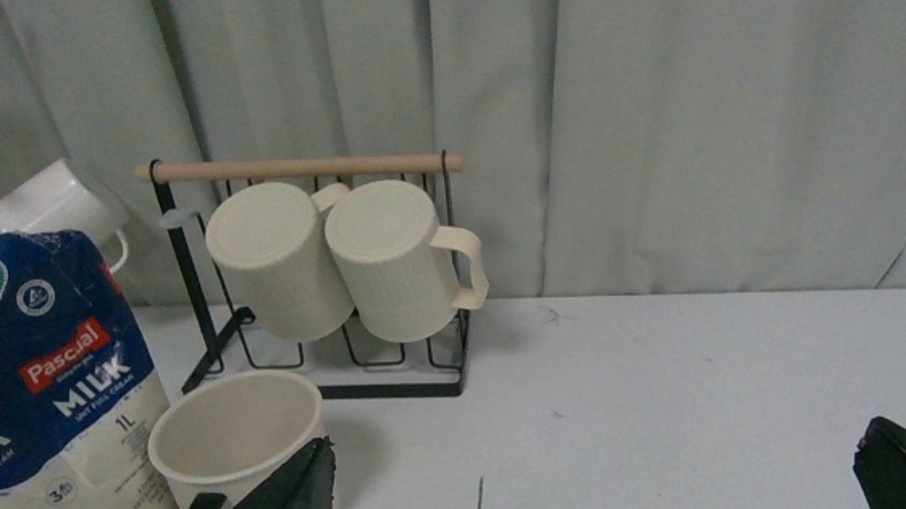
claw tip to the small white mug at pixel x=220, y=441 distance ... 0.370 metres.
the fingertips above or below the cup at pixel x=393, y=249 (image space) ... Below.
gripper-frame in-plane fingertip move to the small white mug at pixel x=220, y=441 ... Left by 0.197 metres; down by 0.214 metres.
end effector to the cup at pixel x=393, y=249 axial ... 0.299 metres.
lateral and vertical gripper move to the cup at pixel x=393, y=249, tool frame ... Left by 0.089 metres; down by 0.112 metres.
